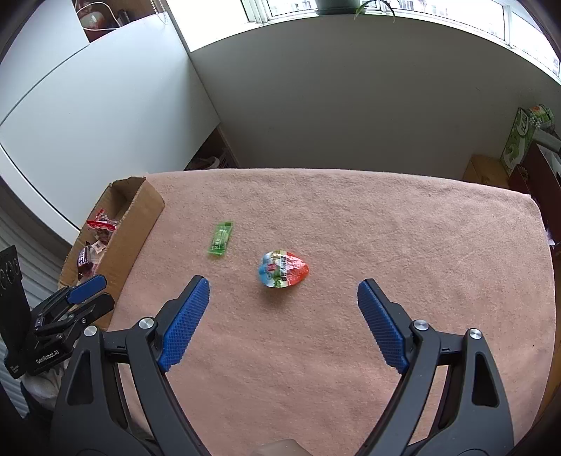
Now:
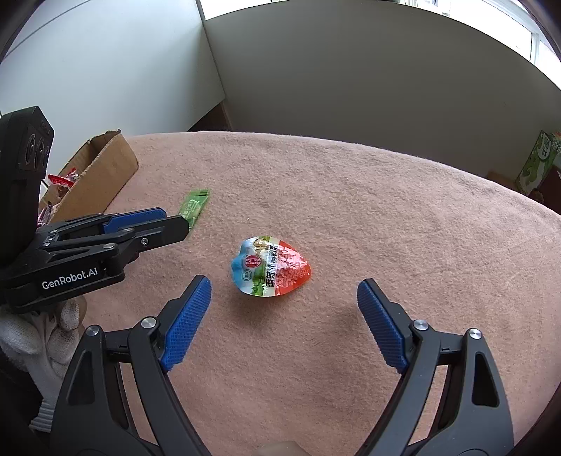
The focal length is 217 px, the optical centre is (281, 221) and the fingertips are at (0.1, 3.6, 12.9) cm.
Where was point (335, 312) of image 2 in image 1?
[327, 292]
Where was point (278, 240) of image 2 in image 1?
[285, 251]
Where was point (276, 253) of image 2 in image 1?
[285, 260]
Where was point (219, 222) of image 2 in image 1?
[244, 244]
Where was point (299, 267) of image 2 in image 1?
[300, 267]
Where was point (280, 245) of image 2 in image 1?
[287, 255]
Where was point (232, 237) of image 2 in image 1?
[255, 253]
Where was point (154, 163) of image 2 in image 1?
[179, 201]
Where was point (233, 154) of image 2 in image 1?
[243, 189]
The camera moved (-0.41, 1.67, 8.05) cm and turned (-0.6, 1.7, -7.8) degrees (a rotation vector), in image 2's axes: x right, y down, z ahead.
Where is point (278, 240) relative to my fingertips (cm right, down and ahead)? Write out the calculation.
Same point in image 1: (285, 251)
Lens distortion: small
With the camera's turn undone = (285, 251) rotated by (0.6, -1.7, 7.8) degrees = (275, 249)
Shift in y = 249 - 240 = 9 px, too small to triangulate
Depth by eye ≈ 14.0 cm
Right of the camera = (x - centre x) · depth / focal length = (278 - 281) · 14.0 / 217 = -0.2 cm
Down from the camera = (y - centre y) · depth / focal length = (240 - 221) · 14.0 / 217 = 1.2 cm
From the fingertips = (right, down, depth) - fingertips = (-0.2, 1.2, 14.0) - (0.1, 3.6, 12.9) = (-0.3, -2.4, 1.1) cm
Would the fingertips close on that exact spot? no
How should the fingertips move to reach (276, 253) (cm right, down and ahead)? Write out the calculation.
Same point in image 1: (285, 260)
Lens distortion: small
With the camera's turn undone = (285, 260) rotated by (0.6, -1.7, 7.8) degrees = (273, 257)
Shift in y = 257 - 253 = 4 px, too small to triangulate
Depth by eye ≈ 13.1 cm
Right of the camera = (x - centre x) · depth / focal length = (276 - 281) · 13.1 / 217 = -0.3 cm
Down from the camera = (y - centre y) · depth / focal length = (253 - 221) · 13.1 / 217 = 1.9 cm
From the fingertips = (right, down, depth) - fingertips = (-0.3, 1.9, 13.1) - (0.1, 3.6, 12.9) = (-0.4, -1.7, 0.2) cm
Would the fingertips close on that exact spot? maybe
